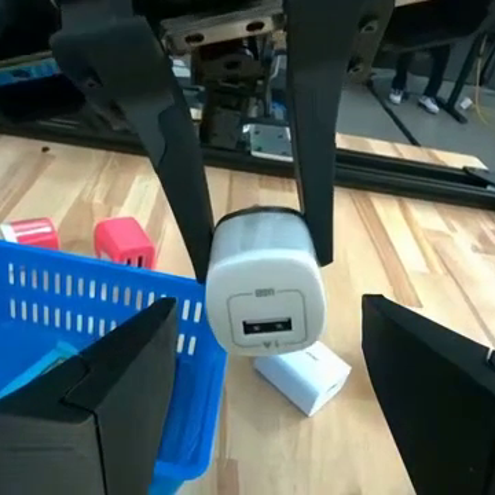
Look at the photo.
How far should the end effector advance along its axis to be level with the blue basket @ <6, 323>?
Estimated 0.143 m.

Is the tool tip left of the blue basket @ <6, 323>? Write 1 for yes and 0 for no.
0

